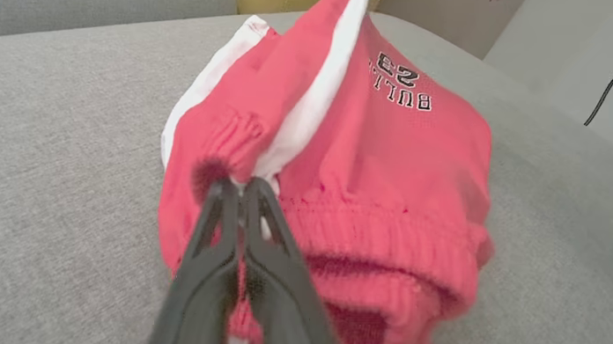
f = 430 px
- Find the distance between the point at x=113, y=37 and the camera. Write numbers in words.
- twenty-nine centimetres
- Which one is closer to the lens, the point at x=483, y=339 or the point at x=606, y=83, in this image?
- the point at x=483, y=339
- Given the point at x=166, y=102 and the point at x=590, y=37, return the one farther from the camera.
- the point at x=590, y=37
- How much depth separates the point at x=116, y=211 from the point at x=9, y=7? Write numbers in words.
- twenty-one centimetres
